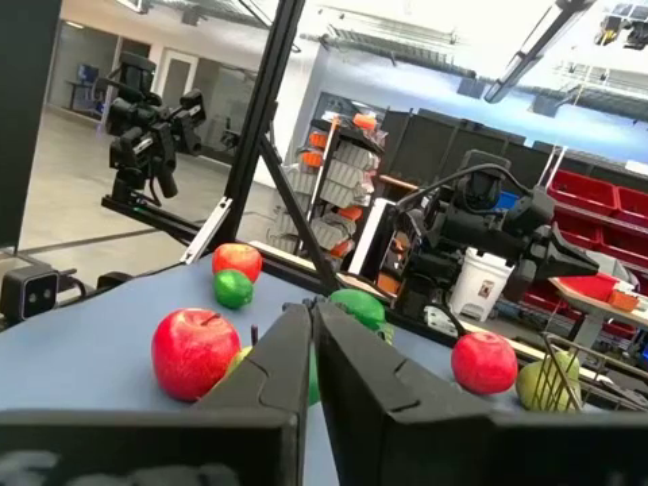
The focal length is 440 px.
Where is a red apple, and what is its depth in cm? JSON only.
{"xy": [195, 339], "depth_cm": 36.7}
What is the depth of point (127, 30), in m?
5.13
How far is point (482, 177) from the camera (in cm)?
60.7
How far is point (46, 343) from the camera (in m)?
0.39
